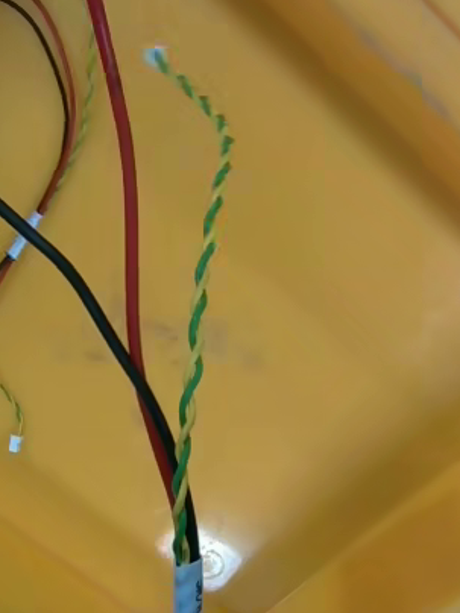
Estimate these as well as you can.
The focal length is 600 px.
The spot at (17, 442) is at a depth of two hundred eighty-five millimetres.
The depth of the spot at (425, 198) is two hundred fifty-two millimetres.
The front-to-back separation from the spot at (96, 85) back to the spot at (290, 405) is thirty-seven millimetres.
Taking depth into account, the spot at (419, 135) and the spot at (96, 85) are one hundred twenty-four millimetres apart.
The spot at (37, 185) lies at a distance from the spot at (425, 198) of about one hundred sixty millimetres.
